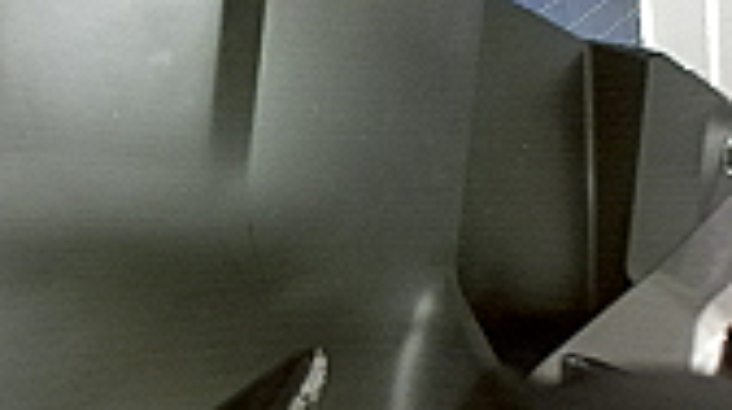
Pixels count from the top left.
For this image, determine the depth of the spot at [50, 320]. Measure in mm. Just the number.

132

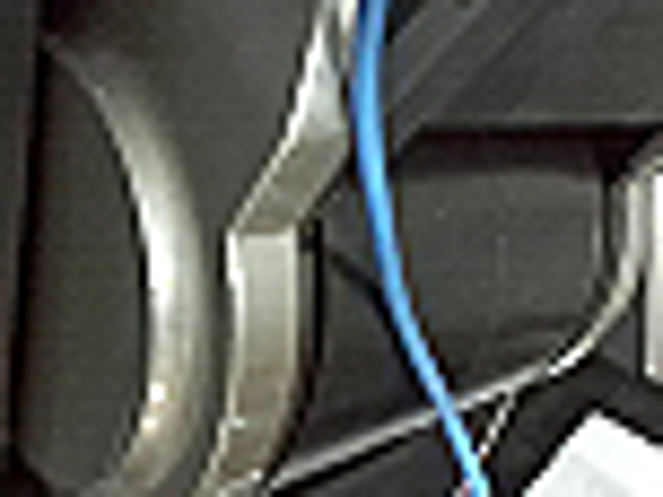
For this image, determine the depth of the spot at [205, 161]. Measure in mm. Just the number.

141

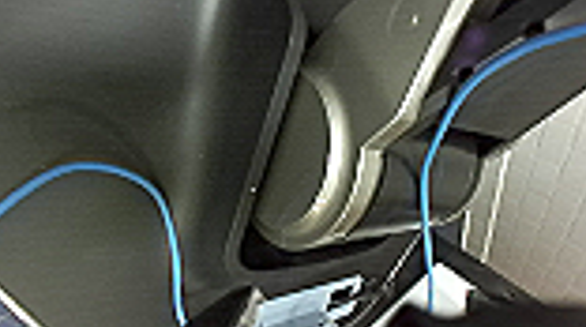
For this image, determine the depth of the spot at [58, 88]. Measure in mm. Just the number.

161

